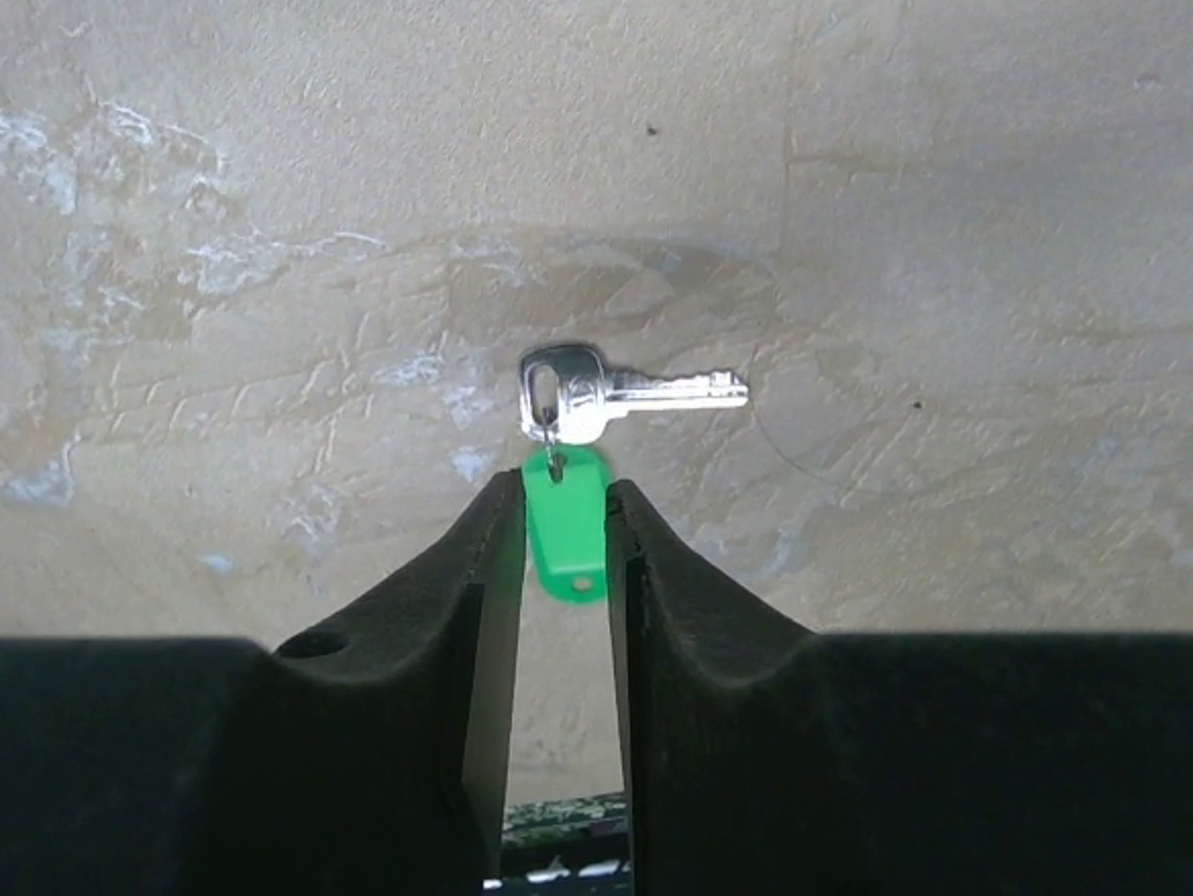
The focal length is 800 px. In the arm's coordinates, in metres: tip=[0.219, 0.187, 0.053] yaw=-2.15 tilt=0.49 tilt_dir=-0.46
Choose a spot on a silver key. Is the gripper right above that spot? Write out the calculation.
Silver key: at (594, 394)
Spot straight below the gripper: (575, 415)
Error right in the picture ≈ 0.005 m
Error up in the picture ≈ 0.006 m
Picture right, in the arm's axes = (cos(yaw), sin(yaw)) = (cos(-2.15), sin(-2.15)) = (-0.547, -0.837)
Picture up, in the arm's axes = (-sin(yaw), cos(yaw)) = (0.837, -0.547)
Move = error right × picture right + error up × picture up = 0.005 × (-0.547, -0.837) + 0.006 × (0.837, -0.547) = (0.002, -0.007) m
Goal = tip + move = (0.219, 0.187) + (0.002, -0.007) = (0.221, 0.180) m
Distance to move = √(0.002² + (-0.007)²) = 0.007 m
Lined up (within 0.02 m)? 0.007 < 0.02, so yes
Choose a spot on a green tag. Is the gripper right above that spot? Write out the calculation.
Green tag: at (563, 509)
Spot straight below the gripper: (575, 415)
Error right in the picture ≈ -0.003 m
Error up in the picture ≈ -0.025 m
Picture right, in the arm's axes = (cos(yaw), sin(yaw)) = (cos(-2.15), sin(-2.15)) = (-0.547, -0.837)
Picture up, in the arm's axes = (-sin(yaw), cos(yaw)) = (0.837, -0.547)
Move = error right × picture right + error up × picture up = -0.003 × (-0.547, -0.837) + (-0.025) × (0.837, -0.547) = (-0.019, 0.016) m
Goal = tip + move = (0.219, 0.187) + (-0.019, 0.016) = (0.200, 0.203) m
Distance to move = √((-0.019)² + 0.016²) = 0.025 m
Lined up (within 0.02 m)? 0.025 ≥ 0.02, so no
